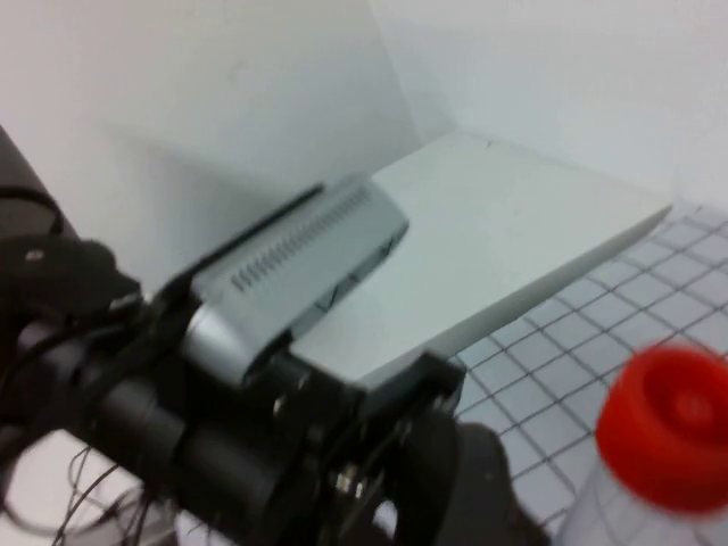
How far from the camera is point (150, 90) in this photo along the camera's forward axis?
1093 millimetres

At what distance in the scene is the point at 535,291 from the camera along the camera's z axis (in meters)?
0.754

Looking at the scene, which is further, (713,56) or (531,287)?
(531,287)

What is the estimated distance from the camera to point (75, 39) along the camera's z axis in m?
1.024

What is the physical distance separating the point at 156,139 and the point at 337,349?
21.45 inches

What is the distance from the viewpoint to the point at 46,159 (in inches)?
42.61

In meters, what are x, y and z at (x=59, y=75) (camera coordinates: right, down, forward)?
(-0.442, -0.309, 1.036)

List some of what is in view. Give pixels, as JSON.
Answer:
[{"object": "cap", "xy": [666, 427]}]

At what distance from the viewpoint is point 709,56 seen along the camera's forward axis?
0.582 m

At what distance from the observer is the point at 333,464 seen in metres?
0.218

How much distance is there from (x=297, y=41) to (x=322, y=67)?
0.061 metres

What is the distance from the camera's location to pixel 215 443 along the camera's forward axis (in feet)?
0.716

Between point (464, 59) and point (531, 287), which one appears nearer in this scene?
point (531, 287)

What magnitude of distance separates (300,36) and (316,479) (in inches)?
41.08

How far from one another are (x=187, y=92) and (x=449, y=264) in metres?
0.547

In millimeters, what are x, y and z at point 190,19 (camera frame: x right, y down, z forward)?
(-255, -405, 1070)

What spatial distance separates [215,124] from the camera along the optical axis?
3.789 feet

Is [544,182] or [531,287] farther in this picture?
[544,182]
